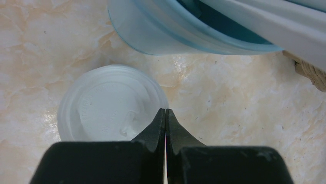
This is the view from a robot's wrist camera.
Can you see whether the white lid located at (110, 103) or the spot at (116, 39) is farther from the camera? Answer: the spot at (116, 39)
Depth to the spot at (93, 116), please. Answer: 15.4 centimeters
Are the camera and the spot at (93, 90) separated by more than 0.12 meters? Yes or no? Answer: yes
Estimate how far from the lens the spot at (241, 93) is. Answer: 24.6 centimeters
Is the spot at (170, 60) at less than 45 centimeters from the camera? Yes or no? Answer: yes
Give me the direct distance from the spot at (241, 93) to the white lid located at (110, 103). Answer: 18.9 centimeters
